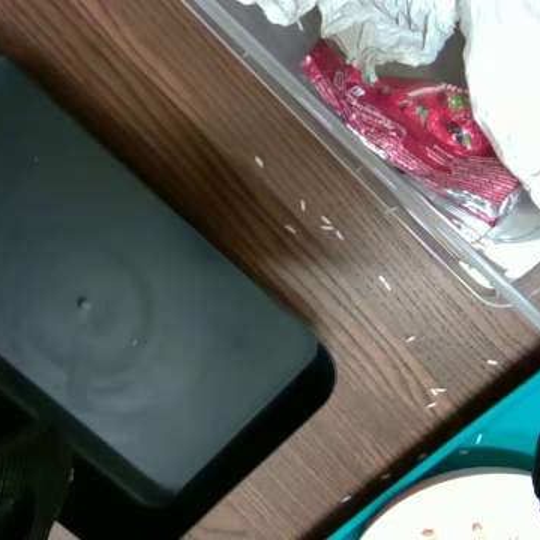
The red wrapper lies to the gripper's right.
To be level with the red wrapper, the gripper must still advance 17.3cm.
